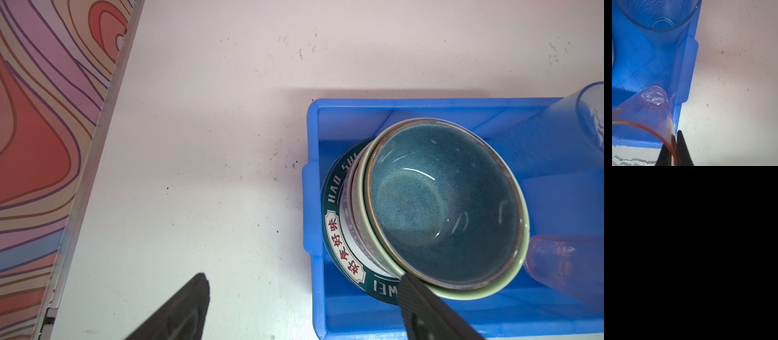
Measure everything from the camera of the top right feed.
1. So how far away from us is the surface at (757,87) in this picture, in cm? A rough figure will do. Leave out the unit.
31
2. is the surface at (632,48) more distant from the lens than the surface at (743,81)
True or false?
False.
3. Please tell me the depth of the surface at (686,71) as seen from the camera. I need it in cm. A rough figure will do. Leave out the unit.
14
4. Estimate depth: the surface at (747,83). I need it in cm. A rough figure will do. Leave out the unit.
30
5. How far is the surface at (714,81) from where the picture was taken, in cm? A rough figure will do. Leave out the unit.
26
